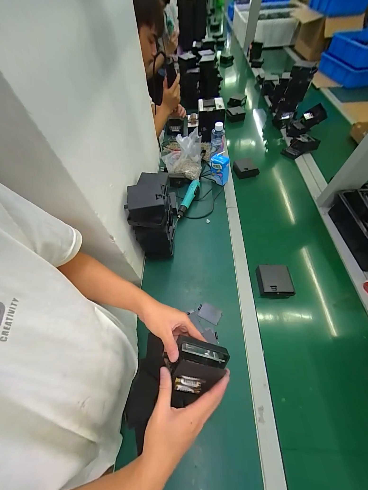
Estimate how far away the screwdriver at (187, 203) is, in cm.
73.2
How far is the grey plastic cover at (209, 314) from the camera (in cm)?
52.7
